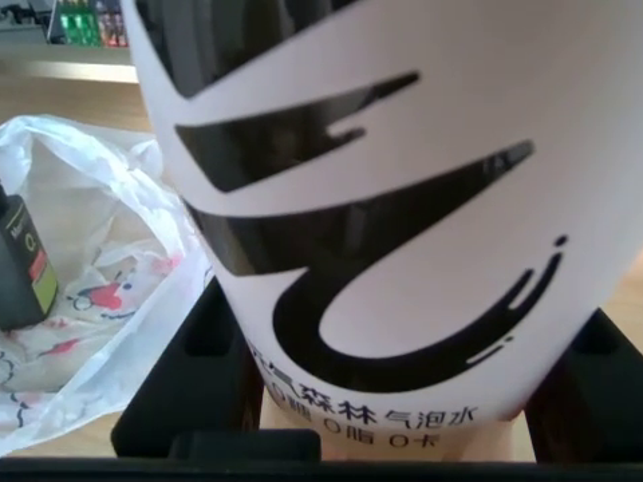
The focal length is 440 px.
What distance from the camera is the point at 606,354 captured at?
3.08 inches

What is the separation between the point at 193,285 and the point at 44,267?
148 mm

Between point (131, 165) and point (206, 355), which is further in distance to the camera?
point (131, 165)

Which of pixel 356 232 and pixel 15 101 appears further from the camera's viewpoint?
pixel 15 101

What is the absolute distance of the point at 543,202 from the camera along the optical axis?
4.7 cm

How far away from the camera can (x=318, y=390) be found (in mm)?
72

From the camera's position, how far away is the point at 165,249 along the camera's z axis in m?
0.448

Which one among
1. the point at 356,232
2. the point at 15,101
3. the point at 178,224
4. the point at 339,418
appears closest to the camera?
the point at 356,232

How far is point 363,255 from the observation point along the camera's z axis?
5.2 cm

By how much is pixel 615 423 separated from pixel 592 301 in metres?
0.021

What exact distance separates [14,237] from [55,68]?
255 mm

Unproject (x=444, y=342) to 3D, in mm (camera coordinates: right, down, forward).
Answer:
(17, 14, 60)

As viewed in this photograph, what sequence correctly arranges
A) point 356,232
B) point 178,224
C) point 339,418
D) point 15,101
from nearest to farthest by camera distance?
point 356,232 < point 339,418 < point 178,224 < point 15,101

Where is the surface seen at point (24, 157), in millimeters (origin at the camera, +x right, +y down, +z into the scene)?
(-269, -76, 416)

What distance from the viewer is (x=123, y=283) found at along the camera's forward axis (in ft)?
1.417

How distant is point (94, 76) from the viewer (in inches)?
19.86

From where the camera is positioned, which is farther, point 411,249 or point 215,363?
point 215,363

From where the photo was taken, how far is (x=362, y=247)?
0.052 metres

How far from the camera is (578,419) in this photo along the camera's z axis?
0.231ft

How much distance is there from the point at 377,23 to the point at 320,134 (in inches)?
0.46

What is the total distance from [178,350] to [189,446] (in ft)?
0.069

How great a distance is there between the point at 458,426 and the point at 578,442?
0.020 metres

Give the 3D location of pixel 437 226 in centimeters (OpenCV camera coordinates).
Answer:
(1.3, -0.2, 4.9)
